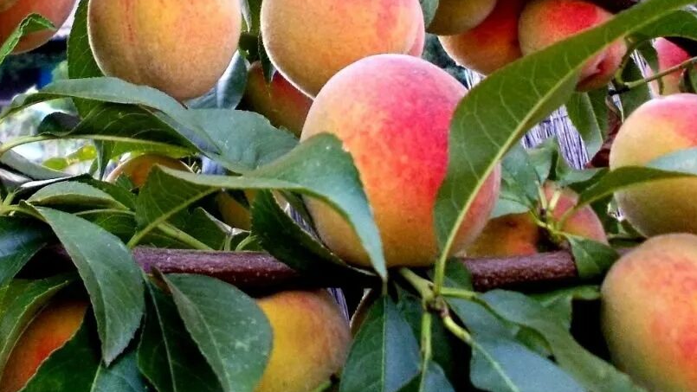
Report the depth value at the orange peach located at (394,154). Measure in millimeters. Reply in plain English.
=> In this image, the depth of the orange peach located at (394,154) is roughly 387 mm.
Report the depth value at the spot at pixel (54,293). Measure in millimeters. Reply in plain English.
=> In this image, the depth of the spot at pixel (54,293) is roughly 403 mm.
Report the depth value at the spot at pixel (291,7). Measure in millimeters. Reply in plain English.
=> In this image, the depth of the spot at pixel (291,7) is roughly 512 mm.
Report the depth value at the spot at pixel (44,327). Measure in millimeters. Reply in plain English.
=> In this image, the depth of the spot at pixel (44,327) is roughly 398 mm.
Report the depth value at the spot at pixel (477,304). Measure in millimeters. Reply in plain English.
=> In this image, the depth of the spot at pixel (477,304) is roughly 379 mm.
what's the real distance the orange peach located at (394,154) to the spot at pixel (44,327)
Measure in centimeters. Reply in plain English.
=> The orange peach located at (394,154) and the spot at pixel (44,327) are 11.9 cm apart.
